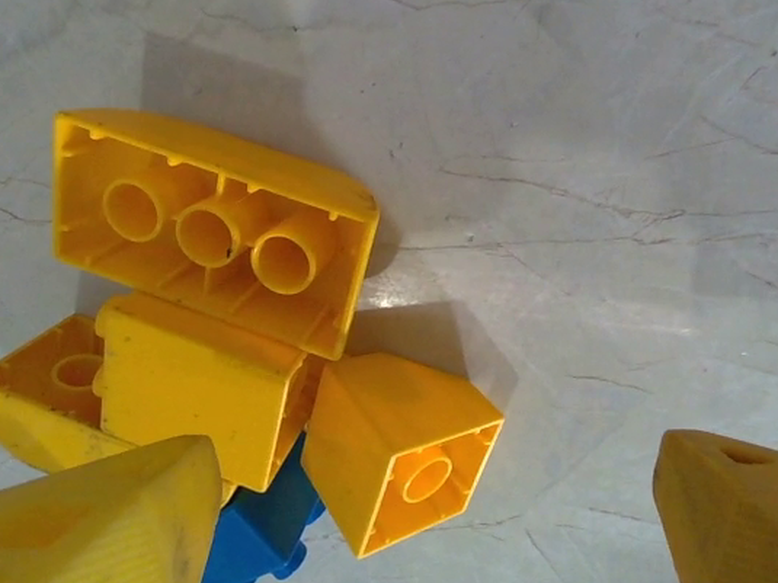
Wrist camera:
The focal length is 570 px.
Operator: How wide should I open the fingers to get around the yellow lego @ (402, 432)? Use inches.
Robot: I'd say 1.6 in.
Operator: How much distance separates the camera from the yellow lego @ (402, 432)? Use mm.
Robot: I'd say 113 mm.
